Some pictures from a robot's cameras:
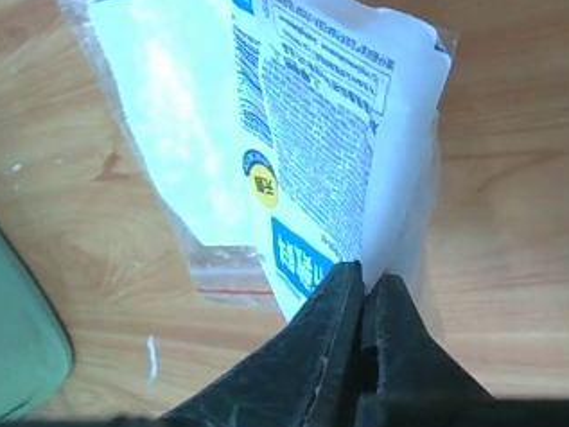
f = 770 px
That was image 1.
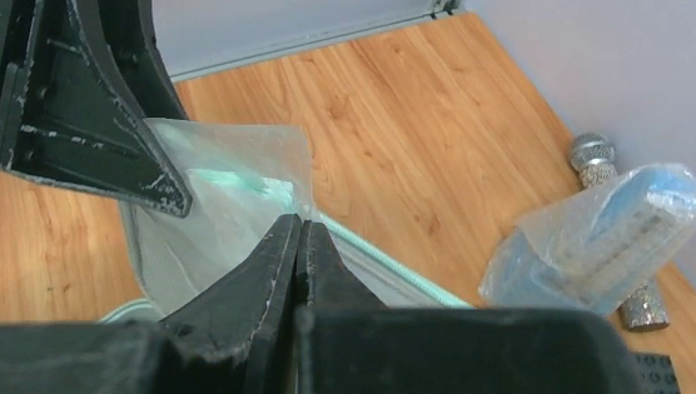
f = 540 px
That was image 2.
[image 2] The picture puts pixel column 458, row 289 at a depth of 569 mm.
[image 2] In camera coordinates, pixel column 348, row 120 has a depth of 656 mm.
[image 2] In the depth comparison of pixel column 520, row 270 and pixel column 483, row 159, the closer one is pixel column 520, row 270.
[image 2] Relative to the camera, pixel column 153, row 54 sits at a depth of 272 mm.
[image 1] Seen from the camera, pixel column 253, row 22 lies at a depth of 157 mm.
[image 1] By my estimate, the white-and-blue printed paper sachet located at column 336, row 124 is 143 mm from the camera.
